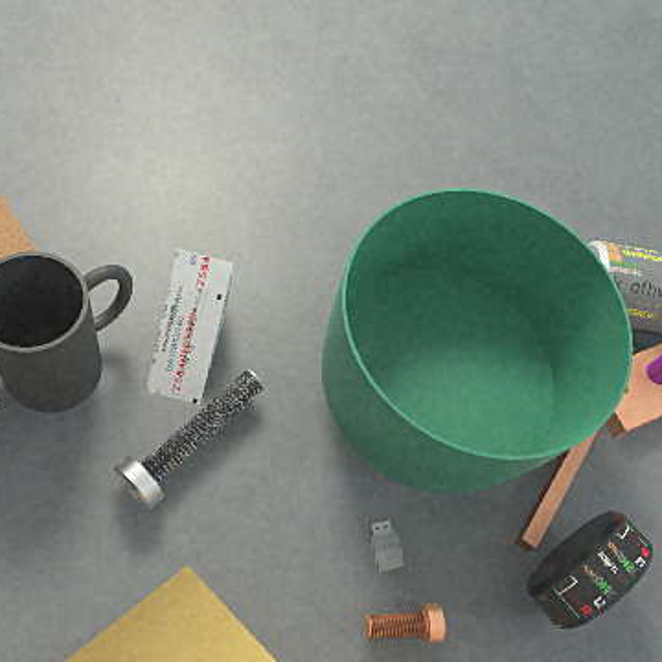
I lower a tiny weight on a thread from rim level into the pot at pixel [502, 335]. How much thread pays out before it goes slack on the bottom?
104 mm.
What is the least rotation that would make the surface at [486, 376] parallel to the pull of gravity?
90 deg.
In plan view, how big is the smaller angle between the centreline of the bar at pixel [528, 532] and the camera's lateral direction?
56 deg.
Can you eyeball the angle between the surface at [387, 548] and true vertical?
89 deg.
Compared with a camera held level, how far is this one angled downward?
62 deg.
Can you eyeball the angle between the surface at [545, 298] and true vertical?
4 deg.
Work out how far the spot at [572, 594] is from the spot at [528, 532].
73 mm.
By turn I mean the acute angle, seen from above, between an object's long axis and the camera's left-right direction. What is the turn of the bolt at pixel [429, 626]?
5 deg.
